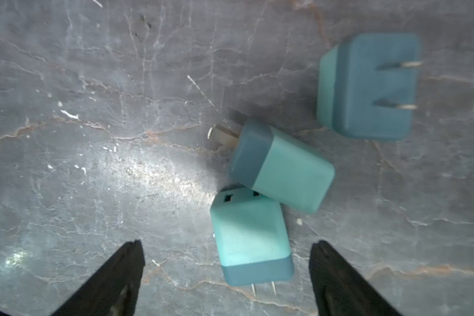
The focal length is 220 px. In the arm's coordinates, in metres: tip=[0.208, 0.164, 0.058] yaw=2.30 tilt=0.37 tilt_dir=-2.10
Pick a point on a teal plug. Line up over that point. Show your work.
Teal plug: pixel (246, 216)
Going straight down, the gripper lands at: (234, 215)
Error right in the image: about 0.008 m
Error up in the image: about 0.000 m
Image right, in the arm's axes = (cos(yaw), sin(yaw)) = (cos(2.30), sin(2.30)) = (-0.666, 0.746)
Image up, in the arm's axes = (-sin(yaw), cos(yaw)) = (-0.746, -0.666)
Move = error right * image right + error up * image up = 0.008 * (-0.666, 0.746) + 0.000 * (-0.746, -0.666) = (-0.005, 0.006) m
Goal = tip + move = (0.208, 0.164) + (-0.005, 0.006) = (0.203, 0.170) m
Distance to move = sqrt((-0.005)^2 + 0.006^2) = 0.008 m
Lined up before the move (within 0.02 m)? 0.008 < 0.02, so yes
